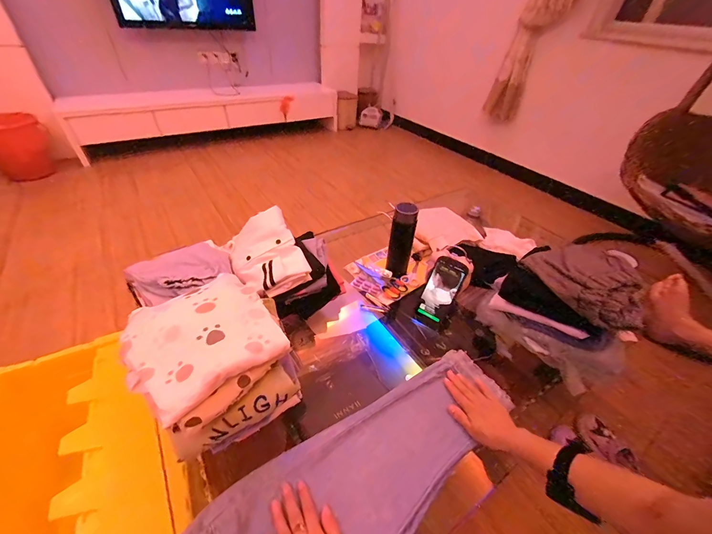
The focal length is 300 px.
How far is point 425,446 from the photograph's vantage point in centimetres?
54.7

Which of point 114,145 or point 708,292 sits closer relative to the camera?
point 708,292

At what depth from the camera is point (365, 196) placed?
86.89 inches

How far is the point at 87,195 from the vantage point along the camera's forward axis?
6.297 feet

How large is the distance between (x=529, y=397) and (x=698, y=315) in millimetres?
590

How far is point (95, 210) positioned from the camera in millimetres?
1781

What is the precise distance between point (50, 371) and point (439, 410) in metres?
0.948

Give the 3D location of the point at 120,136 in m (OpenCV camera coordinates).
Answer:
(-1.724, -0.957, 2.227)

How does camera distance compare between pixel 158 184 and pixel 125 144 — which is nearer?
pixel 158 184

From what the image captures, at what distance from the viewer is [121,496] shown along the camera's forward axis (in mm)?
593

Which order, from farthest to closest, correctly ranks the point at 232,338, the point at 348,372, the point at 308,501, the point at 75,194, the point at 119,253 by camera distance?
the point at 75,194 → the point at 119,253 → the point at 348,372 → the point at 308,501 → the point at 232,338

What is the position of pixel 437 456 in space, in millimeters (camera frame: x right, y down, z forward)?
(143, 335, 537)

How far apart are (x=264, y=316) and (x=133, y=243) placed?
148.8 cm

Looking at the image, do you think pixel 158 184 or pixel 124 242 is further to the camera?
pixel 158 184

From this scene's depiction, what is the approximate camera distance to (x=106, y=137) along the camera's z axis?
2.184 m

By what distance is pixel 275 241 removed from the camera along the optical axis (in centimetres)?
72.1

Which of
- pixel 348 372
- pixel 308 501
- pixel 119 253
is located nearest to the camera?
pixel 308 501

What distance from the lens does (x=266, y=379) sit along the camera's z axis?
0.433m

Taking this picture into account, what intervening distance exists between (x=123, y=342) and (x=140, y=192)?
6.386 ft

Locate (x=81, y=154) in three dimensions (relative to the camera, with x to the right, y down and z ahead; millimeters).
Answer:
(-1888, -776, 2096)

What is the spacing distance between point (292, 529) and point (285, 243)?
517 millimetres

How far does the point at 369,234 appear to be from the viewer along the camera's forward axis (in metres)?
1.127

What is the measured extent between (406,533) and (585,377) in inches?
19.39
